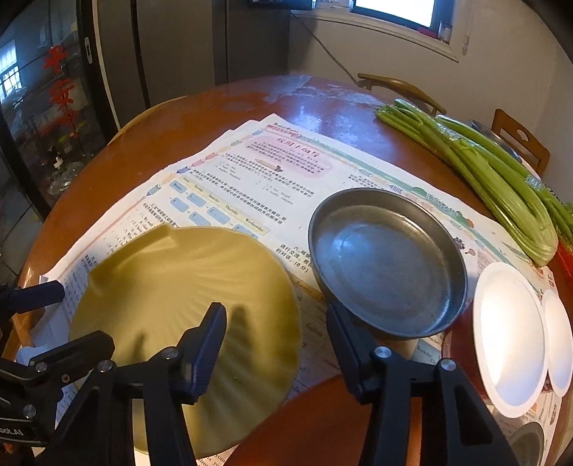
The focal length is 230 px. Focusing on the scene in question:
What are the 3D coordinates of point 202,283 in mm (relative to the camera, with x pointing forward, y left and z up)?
(144, 56, -33)

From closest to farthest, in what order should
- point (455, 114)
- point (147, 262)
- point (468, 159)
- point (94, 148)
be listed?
point (147, 262), point (468, 159), point (455, 114), point (94, 148)

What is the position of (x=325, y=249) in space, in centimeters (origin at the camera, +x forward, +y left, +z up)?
(17.3, -3.0, -1.3)

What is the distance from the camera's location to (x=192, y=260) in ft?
0.498

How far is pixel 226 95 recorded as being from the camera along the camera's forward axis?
0.410 metres

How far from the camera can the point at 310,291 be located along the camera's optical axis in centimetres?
15.3

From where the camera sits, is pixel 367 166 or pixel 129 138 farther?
pixel 129 138

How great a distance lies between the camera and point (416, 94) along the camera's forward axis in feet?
2.940

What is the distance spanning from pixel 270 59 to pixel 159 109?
0.880m

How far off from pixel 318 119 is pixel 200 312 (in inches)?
13.04

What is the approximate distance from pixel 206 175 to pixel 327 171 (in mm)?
130

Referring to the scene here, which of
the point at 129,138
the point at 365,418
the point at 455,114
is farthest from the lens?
the point at 455,114

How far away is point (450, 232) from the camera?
202mm

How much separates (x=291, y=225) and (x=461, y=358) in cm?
16.3

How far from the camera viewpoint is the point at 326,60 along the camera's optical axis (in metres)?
1.031

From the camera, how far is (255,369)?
0.364 ft

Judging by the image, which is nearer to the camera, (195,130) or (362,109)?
(195,130)

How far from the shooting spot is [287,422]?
0.083 m

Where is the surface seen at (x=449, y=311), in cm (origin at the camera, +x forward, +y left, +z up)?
(13.5, -12.3, -5.6)

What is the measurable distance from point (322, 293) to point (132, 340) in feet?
0.431

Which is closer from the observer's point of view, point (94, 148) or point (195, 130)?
point (195, 130)

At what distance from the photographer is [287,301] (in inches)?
5.00

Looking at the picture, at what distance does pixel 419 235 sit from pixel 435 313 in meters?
0.079
